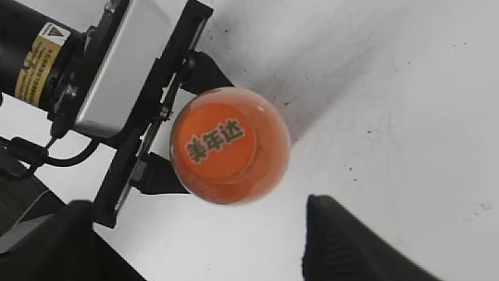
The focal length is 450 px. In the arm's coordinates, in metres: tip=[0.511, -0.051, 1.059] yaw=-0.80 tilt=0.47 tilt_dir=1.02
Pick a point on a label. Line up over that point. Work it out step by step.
Label: at (39, 62)
Where the gripper would land: (217, 204)
Gap right in the picture ≈ -0.110 m
Gap up in the picture ≈ 0.075 m
Picture right, in the arm's axes = (cos(yaw), sin(yaw)) = (cos(-0.80), sin(-0.80)) = (0.697, -0.717)
Picture up, in the arm's axes = (-sin(yaw), cos(yaw)) = (0.717, 0.697)
Move = gap right × picture right + gap up × picture up = -0.110 × (0.697, -0.717) + 0.075 × (0.717, 0.697) = (-0.023, 0.131) m
Goal = tip + move = (0.511, -0.051) + (-0.023, 0.131) = (0.488, 0.080) m
Distance to move = √((-0.023)² + 0.131²) = 0.133 m
Lined up before moving (within 0.02 m)? 0.133 ≥ 0.02, so no
